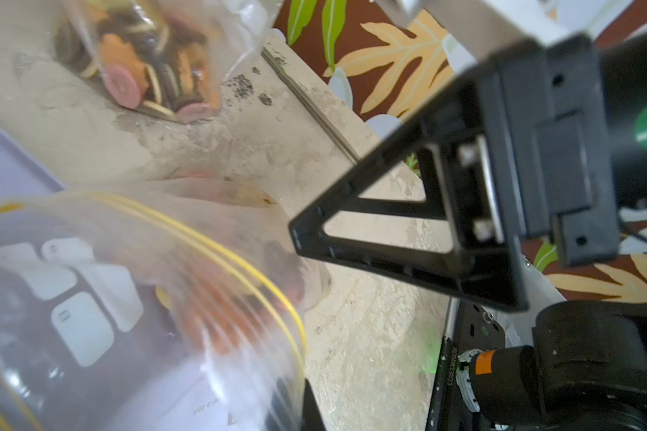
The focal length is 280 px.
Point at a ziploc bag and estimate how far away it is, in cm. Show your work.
Position in the image: (155, 49)
Endpoints: (58, 59), (247, 59)
Apparent size = 247 − 58 = 189 px
Real size ≈ 16.5 cm
Depth = focal length × real size ÷ apparent size = 280 × 16.5 ÷ 189 = 24.4 cm
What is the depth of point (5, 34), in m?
0.227
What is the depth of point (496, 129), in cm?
7.0
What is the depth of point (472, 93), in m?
0.071
